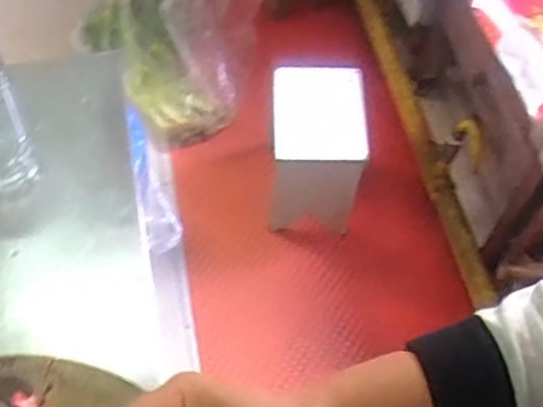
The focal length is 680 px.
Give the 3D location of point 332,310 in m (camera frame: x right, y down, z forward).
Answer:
(0.140, 0.253, 1.602)

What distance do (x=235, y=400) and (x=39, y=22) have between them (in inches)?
75.82

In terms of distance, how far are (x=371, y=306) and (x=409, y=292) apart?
0.096 metres

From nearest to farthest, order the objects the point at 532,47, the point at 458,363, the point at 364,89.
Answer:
the point at 458,363 < the point at 532,47 < the point at 364,89

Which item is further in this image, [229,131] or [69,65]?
[229,131]

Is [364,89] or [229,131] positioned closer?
[364,89]

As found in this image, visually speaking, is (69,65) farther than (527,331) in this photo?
Yes

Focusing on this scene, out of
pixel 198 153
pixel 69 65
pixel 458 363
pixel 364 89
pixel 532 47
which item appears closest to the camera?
pixel 458 363

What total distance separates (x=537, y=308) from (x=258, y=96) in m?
1.418

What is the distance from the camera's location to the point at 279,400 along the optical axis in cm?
34.8

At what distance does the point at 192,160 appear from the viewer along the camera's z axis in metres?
1.769

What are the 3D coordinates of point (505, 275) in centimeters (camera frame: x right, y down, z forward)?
(43.5, 13.9, 133.4)

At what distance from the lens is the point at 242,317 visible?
60.79 inches

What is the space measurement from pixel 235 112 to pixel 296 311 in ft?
1.745

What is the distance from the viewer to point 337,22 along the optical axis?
77.78 inches

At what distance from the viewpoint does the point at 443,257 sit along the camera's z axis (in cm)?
162.6

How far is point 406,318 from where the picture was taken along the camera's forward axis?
1.605m

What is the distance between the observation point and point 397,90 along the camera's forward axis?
5.912 ft

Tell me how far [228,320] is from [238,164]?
1.483 ft

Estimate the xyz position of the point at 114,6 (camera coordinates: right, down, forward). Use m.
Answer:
(-0.412, -0.509, 1.784)

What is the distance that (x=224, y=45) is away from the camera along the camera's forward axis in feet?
5.788

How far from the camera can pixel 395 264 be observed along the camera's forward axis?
1.622m

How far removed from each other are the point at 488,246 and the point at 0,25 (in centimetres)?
152.8
